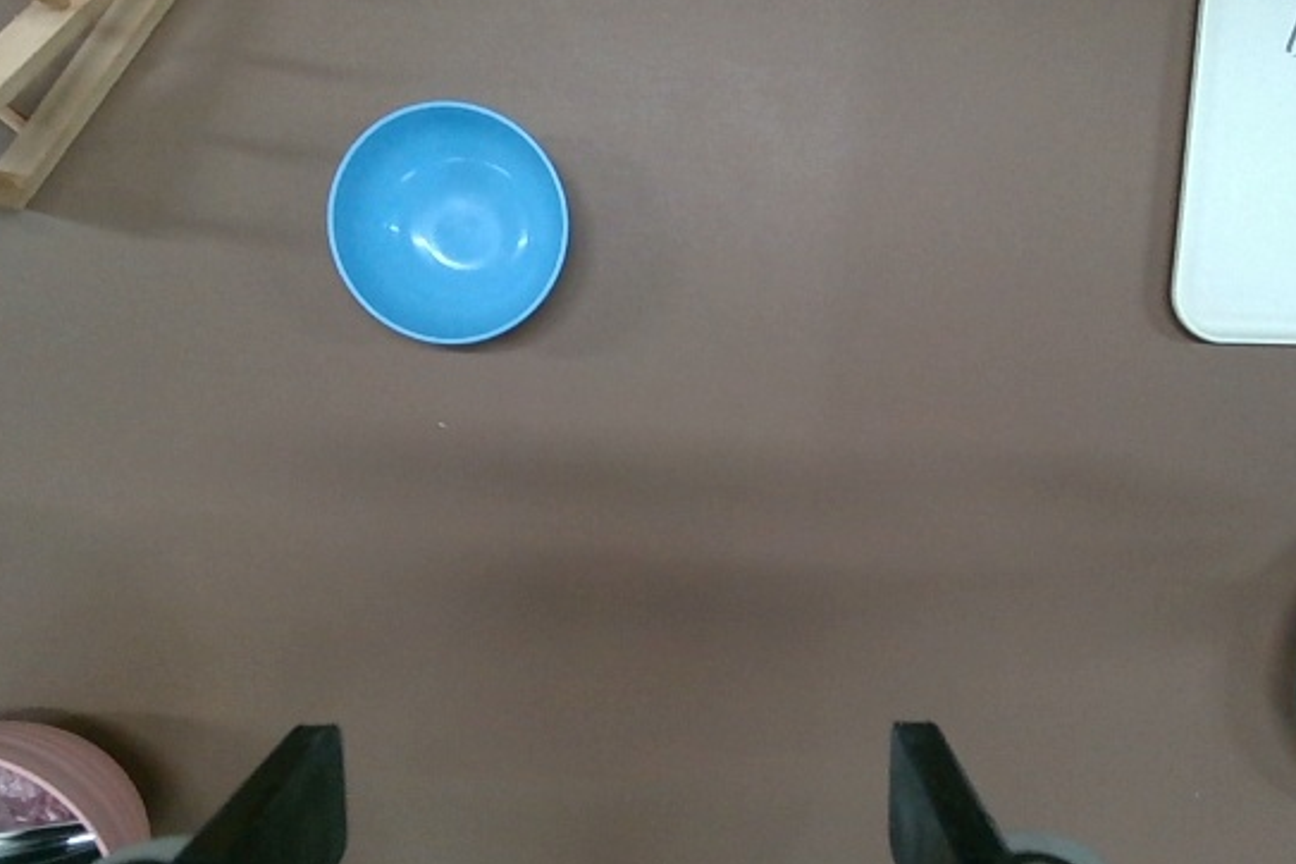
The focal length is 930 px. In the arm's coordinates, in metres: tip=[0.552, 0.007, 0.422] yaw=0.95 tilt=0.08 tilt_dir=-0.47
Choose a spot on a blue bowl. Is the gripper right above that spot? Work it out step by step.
Blue bowl: pixel (445, 213)
Going straight down, the gripper lands at: (653, 378)
Error right in the picture ≈ -0.121 m
Error up in the picture ≈ 0.104 m
Picture right, in the arm's axes = (cos(yaw), sin(yaw)) = (cos(0.95), sin(0.95)) = (0.582, 0.813)
Picture up, in the arm's axes = (-sin(yaw), cos(yaw)) = (-0.813, 0.582)
Move = error right * picture right + error up * picture up = -0.121 * (0.582, 0.813) + 0.104 * (-0.813, 0.582) = (-0.155, -0.038) m
Target = tip + move = (0.552, 0.007) + (-0.155, -0.038) = (0.397, -0.031) m
Distance to move = sqrt((-0.155)^2 + (-0.038)^2) = 0.160 m
Lined up (within 0.02 m)? 0.160 >= 0.02, so no
